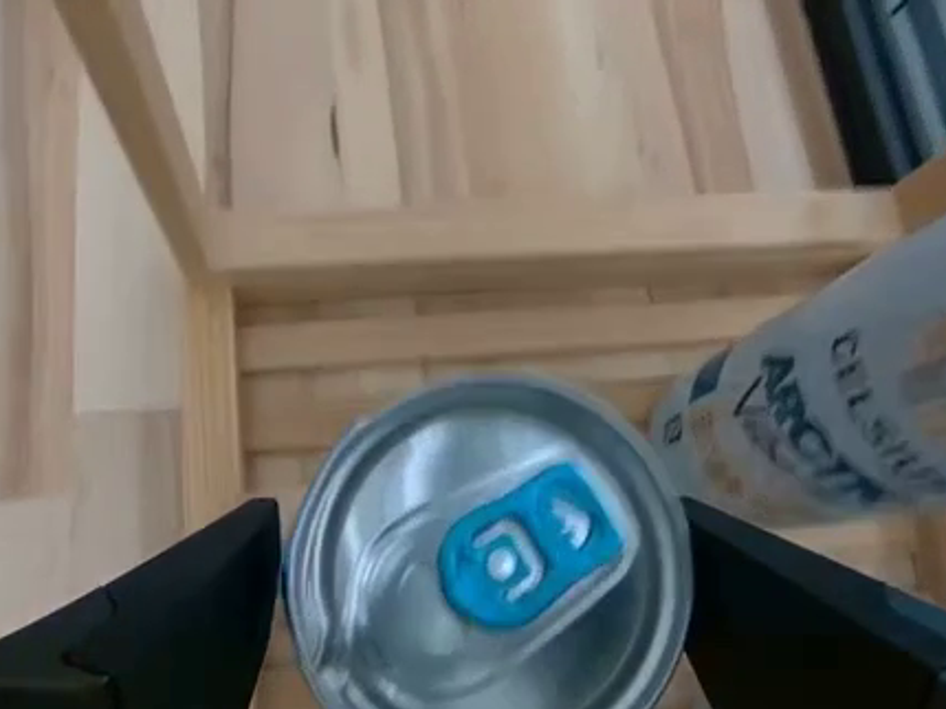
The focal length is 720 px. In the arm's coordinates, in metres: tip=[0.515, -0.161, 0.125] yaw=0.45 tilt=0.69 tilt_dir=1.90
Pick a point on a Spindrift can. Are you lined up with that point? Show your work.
Spindrift can: pixel (487, 569)
Where the gripper would land if lowered vertically: (478, 523)
Error right in the image ≈ -0.002 m
Error up in the image ≈ -0.009 m
Image right, in the arm's axes = (cos(yaw), sin(yaw)) = (cos(0.45), sin(0.45)) = (0.900, 0.435)
Image up, in the arm's axes = (-sin(yaw), cos(yaw)) = (-0.435, 0.900)
Move = error right * image right + error up * image up = -0.002 * (0.900, 0.435) + (-0.009) * (-0.435, 0.900) = (0.002, -0.009) m
Goal = tip + move = (0.515, -0.161) + (0.002, -0.009) = (0.517, -0.170) m
Distance to move = sqrt(0.002^2 + (-0.009)^2) = 0.009 m
Lined up (within 0.02 m)? 0.009 < 0.02, so yes
